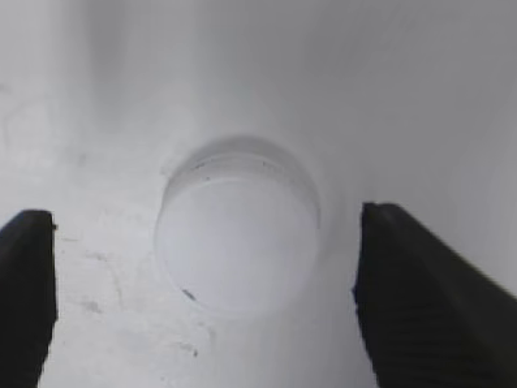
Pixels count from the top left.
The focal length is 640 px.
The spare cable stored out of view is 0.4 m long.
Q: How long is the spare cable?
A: 0.4 m
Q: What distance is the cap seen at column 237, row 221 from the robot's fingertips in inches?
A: 1.4 in.
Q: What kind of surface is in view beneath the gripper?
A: It is a plain whitish-grey surface with some dark scuffs and marks.
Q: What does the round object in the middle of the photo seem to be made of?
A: It looks like smooth plastic, though the photo is too blurry to be certain.
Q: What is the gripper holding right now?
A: Nothing.
